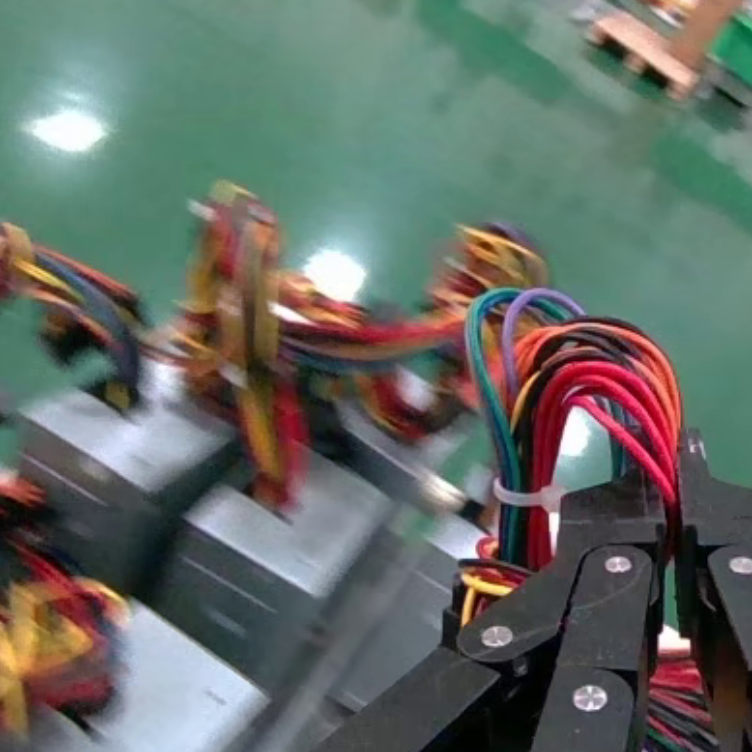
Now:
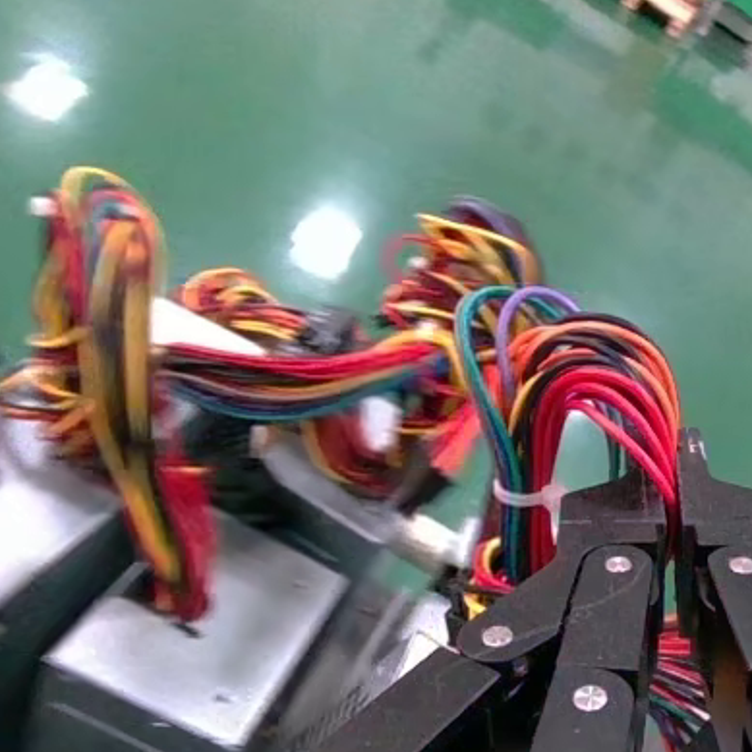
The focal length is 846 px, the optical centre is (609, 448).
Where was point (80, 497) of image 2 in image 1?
[206, 424]
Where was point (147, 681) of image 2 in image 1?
[253, 545]
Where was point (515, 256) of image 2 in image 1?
[532, 265]
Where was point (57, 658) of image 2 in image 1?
[193, 522]
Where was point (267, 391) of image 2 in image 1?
[342, 351]
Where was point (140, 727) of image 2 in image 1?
[247, 580]
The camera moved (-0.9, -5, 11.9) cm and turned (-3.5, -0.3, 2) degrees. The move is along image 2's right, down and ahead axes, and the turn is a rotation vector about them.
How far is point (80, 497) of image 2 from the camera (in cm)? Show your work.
In image 1: (206, 424)
Lens distortion: small
Corrected for the turn = (206, 424) rotated by (3.5, 0.3, -2) degrees = (209, 386)
Parallax in x = 209 - 80 = 129 px
Pixels from centre = 209 - 609 = -400 px
Depth = (focal length * move right - pixels from centre * move ahead) / parallax = (846 * (-0.9) - (-400) * 11.9) / 129 = (-761.4 - (-4760)) / 129 = 3998.6 / 129 = 31.0 cm
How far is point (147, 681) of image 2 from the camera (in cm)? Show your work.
In image 1: (253, 545)
Lens distortion: small
Corrected for the turn = (253, 545) rotated by (3.5, 0.3, -2) degrees = (263, 505)
Parallax in y = 505 - 681 = -176 px
Pixels from centre = 505 - 448 = 57 px
Depth = (focal length * move down - pixels from centre * move ahead) / parallax = (846 * (-5) - 57 * 11.9) / (-176) = (-4230 - 678.3) / (-176) = -4908.3 / (-176) = 27.9 cm
